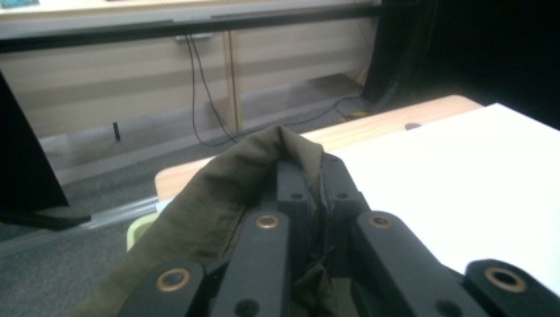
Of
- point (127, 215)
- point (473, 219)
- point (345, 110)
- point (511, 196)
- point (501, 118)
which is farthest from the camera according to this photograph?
point (345, 110)

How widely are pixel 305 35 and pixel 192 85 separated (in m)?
0.701

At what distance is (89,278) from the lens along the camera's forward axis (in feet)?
3.289

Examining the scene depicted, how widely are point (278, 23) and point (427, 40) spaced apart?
848mm

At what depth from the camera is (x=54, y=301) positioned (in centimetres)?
93.6

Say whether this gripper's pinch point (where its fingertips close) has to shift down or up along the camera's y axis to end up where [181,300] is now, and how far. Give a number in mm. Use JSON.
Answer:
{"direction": "down", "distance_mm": 19}

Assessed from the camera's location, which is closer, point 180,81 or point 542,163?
point 542,163

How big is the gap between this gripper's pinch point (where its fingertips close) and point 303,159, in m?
0.011

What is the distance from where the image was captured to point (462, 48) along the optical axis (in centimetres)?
133.8

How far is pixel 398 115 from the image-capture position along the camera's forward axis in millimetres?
676

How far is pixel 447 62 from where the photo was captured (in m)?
1.425

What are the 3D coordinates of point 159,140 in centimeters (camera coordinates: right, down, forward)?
(-68.1, -10.1, 160.6)

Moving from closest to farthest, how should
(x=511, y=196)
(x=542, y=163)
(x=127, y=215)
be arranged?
1. (x=511, y=196)
2. (x=542, y=163)
3. (x=127, y=215)

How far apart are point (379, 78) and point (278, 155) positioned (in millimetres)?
1755

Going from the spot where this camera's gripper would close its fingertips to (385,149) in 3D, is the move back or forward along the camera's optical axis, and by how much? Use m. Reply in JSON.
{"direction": "forward", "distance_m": 0.420}

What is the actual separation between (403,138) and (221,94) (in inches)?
46.51

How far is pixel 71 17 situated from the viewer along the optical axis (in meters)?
1.024

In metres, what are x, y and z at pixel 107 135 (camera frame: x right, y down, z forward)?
(-0.990, -0.133, 1.633)

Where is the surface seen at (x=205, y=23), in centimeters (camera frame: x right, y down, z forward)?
(-24.8, -44.8, 94.3)

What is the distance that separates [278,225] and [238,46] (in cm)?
152.9

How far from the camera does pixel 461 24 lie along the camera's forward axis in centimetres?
132.3

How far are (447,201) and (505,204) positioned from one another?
0.296ft

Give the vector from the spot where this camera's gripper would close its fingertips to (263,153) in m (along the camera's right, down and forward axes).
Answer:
(-0.016, -0.009, 0.003)

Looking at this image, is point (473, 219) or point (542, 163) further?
point (542, 163)

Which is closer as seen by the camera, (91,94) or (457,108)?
(457,108)

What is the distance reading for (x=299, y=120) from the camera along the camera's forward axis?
1882 mm

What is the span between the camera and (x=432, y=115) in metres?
0.687
